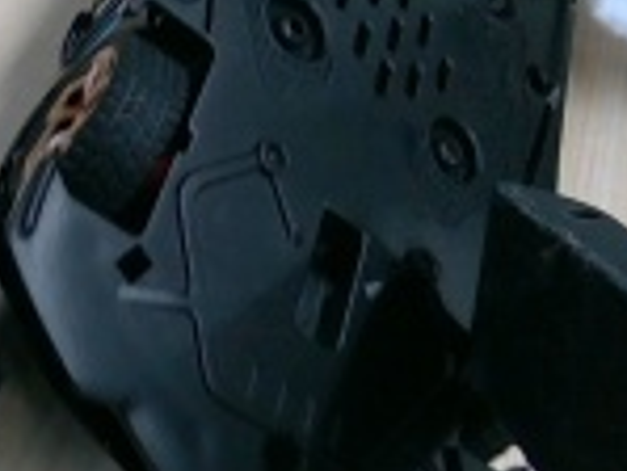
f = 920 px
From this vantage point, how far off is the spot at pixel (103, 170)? 7.9 centimetres
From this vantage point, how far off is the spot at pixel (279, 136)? 9.1 centimetres
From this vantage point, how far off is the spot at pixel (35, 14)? 13.6 centimetres
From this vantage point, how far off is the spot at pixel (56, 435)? 10.8 centimetres
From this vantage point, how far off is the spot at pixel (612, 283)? 8.0 centimetres
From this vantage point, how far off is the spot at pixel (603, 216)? 9.2 centimetres
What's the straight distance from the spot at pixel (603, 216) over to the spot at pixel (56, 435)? 6.6 centimetres
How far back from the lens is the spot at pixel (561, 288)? 8.6 centimetres
